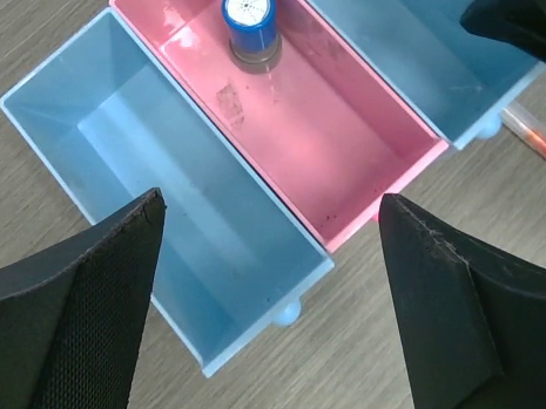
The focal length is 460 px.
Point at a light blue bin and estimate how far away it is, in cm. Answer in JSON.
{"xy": [109, 122], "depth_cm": 29.2}
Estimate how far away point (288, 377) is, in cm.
26.6
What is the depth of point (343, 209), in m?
0.279
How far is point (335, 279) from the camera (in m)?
0.275
